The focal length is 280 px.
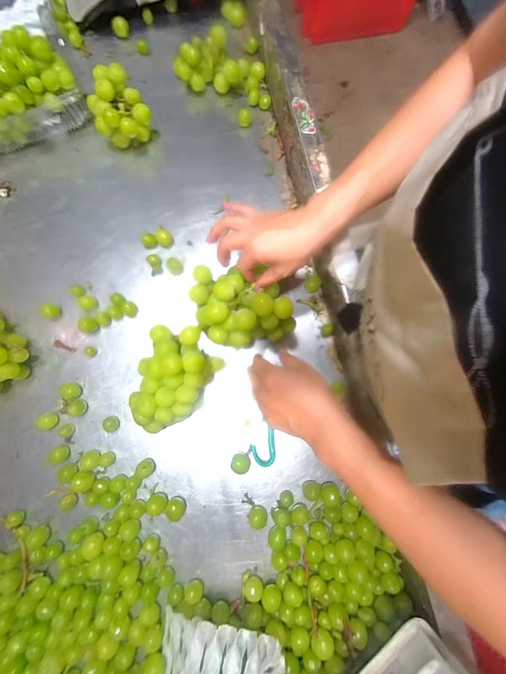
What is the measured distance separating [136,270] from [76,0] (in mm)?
488

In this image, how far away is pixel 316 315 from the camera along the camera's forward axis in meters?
0.46

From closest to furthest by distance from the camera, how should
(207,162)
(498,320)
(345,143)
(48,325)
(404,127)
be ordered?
(498,320) → (404,127) → (48,325) → (207,162) → (345,143)

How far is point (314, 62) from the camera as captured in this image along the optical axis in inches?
57.13

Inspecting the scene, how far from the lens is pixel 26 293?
464 mm

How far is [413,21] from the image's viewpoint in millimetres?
1510

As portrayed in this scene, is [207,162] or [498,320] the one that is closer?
[498,320]

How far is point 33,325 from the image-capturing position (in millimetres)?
454

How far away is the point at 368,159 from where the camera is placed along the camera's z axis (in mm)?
296

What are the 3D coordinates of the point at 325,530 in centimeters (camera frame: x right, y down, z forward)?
(10.3, 27.7, 39.6)

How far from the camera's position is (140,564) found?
391mm

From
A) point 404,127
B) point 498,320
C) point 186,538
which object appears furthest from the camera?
point 186,538

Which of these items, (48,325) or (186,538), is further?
(48,325)

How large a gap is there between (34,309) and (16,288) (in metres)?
0.05

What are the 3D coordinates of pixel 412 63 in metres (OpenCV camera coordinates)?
(0.853, -1.458, 1.479)

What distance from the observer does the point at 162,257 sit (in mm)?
465

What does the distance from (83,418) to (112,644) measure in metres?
0.30

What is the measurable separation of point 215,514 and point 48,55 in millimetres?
766

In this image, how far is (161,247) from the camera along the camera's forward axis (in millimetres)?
469

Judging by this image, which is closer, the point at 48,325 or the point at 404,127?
the point at 404,127

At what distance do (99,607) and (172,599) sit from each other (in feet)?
0.32

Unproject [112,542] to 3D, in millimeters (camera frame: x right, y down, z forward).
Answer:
(-196, 287, 386)

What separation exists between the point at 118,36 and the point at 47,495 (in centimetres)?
80.7
